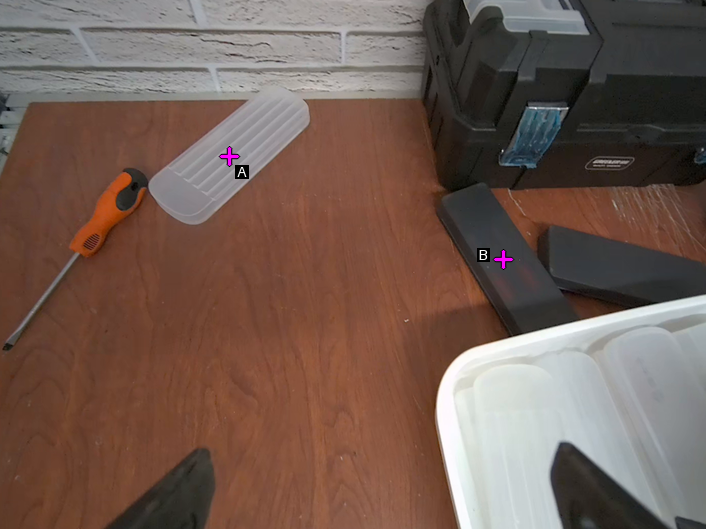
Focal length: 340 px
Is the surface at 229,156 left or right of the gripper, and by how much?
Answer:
Left: 7.6 inches
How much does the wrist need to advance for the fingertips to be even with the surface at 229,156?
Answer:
Roughly 14.6 inches
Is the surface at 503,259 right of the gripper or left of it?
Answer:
Right
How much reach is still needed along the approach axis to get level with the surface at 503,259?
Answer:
Roughly 11.3 inches
